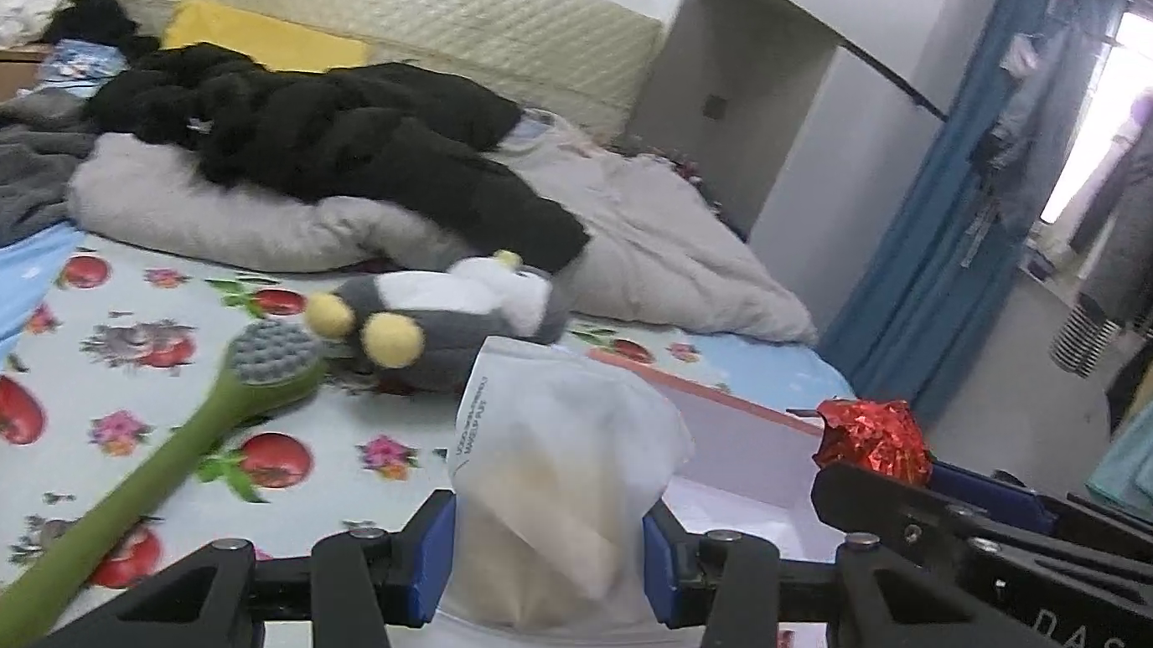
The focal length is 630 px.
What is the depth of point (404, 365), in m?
0.584
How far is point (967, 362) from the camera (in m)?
2.162
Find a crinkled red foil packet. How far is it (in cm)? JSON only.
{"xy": [876, 438], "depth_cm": 17.9}
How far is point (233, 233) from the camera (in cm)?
73.4
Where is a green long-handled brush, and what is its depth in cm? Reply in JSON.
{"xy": [155, 484], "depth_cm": 41.5}
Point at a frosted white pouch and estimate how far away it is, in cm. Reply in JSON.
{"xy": [570, 484], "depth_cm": 13.8}
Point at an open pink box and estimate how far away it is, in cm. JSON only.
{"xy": [750, 459], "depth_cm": 68.1}
